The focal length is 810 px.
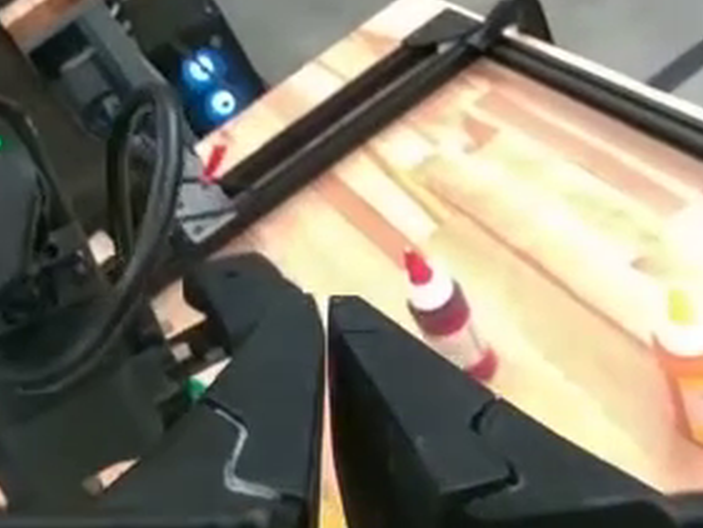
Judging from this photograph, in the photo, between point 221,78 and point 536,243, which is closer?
point 536,243

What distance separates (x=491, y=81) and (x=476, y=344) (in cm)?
32.2

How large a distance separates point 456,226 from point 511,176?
0.063 meters

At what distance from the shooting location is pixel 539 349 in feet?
1.825

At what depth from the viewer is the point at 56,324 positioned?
0.272m

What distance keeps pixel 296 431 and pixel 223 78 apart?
2.130 m

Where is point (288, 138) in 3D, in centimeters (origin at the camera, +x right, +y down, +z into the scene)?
(-6.4, -12.5, 80.3)

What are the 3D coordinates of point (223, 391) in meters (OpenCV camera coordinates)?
(-0.012, 0.012, 0.077)

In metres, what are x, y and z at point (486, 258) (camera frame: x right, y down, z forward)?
(0.098, -0.005, 0.625)

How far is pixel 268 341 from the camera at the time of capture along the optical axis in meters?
0.090

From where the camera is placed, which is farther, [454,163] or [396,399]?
[454,163]

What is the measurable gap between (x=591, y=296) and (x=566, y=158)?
0.457ft

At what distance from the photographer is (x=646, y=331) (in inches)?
20.96

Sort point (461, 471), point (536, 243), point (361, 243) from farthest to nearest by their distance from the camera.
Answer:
point (361, 243) > point (536, 243) > point (461, 471)

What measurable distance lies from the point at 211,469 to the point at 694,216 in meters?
0.569

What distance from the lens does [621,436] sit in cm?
49.5

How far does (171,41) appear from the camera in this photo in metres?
2.025

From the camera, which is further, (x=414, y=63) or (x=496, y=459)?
(x=414, y=63)

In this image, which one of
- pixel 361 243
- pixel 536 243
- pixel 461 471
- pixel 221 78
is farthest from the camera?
pixel 221 78

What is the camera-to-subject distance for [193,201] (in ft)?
2.498

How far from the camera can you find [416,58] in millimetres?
813

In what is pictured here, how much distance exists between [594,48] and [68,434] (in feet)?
6.859

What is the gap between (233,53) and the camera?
213.4cm
